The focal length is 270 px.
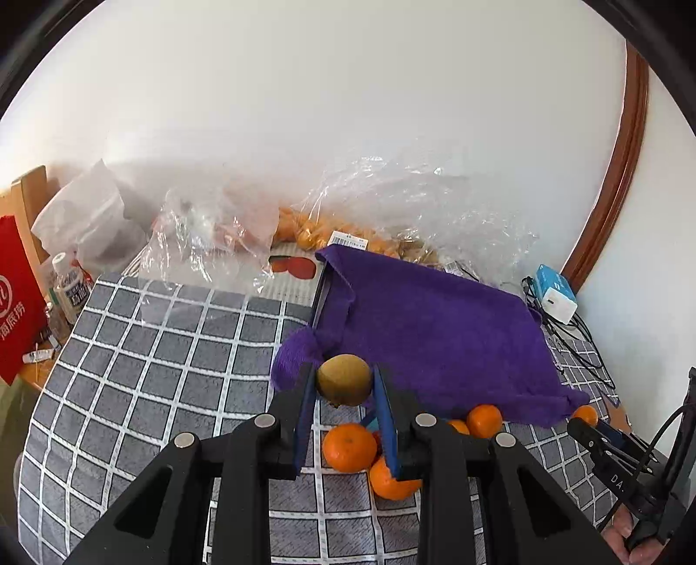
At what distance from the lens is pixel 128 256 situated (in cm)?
37.5

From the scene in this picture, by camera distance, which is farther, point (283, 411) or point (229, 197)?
point (229, 197)

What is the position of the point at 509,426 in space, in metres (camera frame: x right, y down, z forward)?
(0.187, 0.141, 0.238)

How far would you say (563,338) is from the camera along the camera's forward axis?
0.397 m

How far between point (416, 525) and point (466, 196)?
1.625ft

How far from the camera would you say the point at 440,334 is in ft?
1.060

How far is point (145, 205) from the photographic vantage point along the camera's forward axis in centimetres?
42.6

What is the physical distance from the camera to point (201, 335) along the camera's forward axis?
243mm

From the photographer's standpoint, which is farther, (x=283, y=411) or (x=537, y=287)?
(x=537, y=287)

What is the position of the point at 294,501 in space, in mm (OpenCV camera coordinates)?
(-36, 145, 153)

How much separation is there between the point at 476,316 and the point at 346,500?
317mm

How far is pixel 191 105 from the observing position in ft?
1.059

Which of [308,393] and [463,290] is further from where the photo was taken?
[463,290]

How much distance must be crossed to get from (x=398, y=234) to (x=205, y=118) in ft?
1.339

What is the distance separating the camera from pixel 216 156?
1.286 feet

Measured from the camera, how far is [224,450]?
6.7 cm
